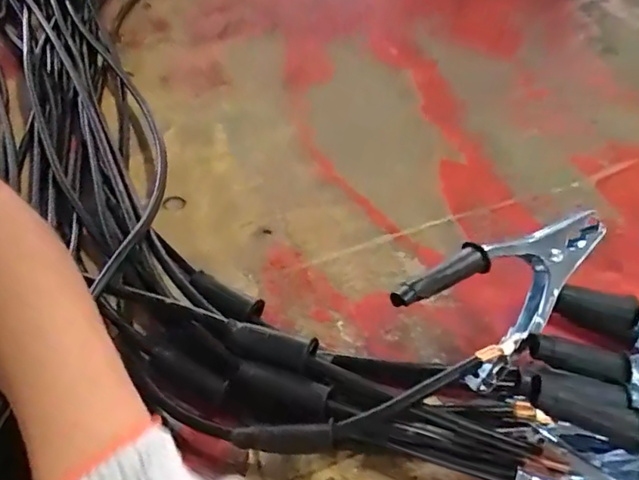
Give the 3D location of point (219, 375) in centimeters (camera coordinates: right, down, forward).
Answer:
(-6.5, 8.9, 36.8)

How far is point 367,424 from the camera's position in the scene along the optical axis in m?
0.341

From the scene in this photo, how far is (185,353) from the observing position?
380mm

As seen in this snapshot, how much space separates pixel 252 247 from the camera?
0.484m

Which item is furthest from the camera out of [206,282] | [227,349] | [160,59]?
[160,59]

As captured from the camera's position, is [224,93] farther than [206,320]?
Yes

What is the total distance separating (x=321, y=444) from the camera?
33.0cm

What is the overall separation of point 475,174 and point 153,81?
40.3cm

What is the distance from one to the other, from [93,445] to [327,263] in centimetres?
26.3

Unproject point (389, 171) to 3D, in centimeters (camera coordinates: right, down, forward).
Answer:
(8.0, -7.9, 64.8)

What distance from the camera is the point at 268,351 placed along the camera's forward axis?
1.181 ft

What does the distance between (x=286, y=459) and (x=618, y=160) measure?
1.602 ft

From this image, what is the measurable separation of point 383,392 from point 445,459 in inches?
2.06

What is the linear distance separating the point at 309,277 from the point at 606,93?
1.640ft

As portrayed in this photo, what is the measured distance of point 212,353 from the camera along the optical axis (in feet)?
1.219

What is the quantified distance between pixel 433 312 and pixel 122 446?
0.268 metres

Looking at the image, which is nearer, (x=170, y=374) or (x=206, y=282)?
(x=170, y=374)

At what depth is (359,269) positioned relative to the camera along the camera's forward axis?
466 millimetres

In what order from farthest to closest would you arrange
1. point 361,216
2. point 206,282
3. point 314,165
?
point 314,165 → point 361,216 → point 206,282

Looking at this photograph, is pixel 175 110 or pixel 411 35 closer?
pixel 175 110

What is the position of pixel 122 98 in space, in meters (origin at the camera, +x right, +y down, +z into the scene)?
(-0.216, -0.154, 0.616)

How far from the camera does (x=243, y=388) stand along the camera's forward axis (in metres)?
0.360

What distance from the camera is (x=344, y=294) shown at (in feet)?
1.485
